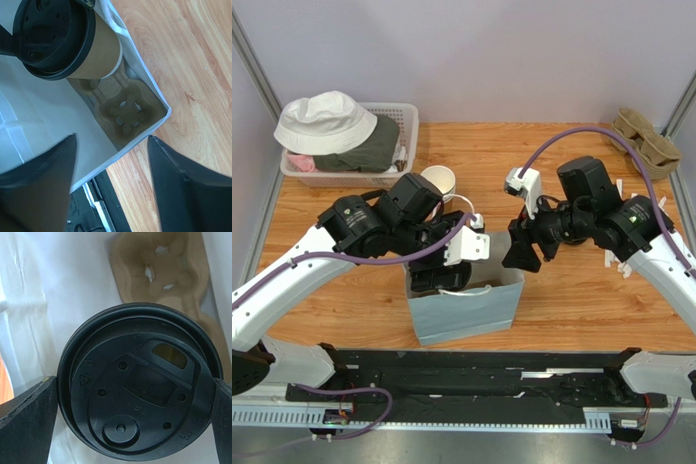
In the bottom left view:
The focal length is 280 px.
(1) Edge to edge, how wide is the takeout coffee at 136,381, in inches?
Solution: 3.1 in.
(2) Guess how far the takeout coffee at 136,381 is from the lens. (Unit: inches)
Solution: 5.4 in.
